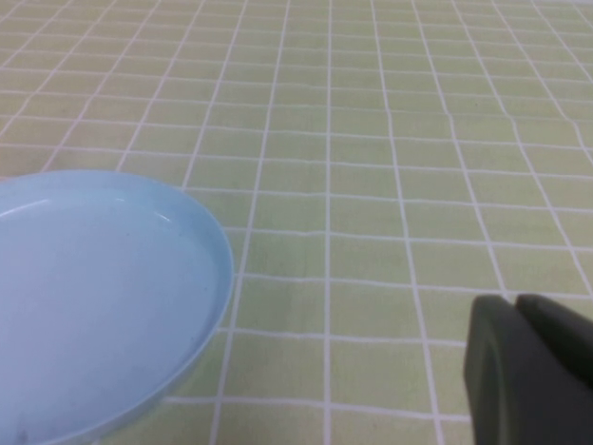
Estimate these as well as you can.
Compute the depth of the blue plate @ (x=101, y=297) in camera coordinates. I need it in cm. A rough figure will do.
I'd say 32 centimetres.

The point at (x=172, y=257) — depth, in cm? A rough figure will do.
It's 35 centimetres away.

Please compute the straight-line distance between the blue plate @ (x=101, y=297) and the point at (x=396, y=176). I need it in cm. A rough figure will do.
roughly 23 centimetres

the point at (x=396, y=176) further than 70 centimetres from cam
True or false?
False

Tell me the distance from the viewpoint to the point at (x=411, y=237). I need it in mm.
The camera is 375 millimetres from the point at (x=411, y=237).

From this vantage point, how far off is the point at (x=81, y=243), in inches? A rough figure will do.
Around 14 inches.

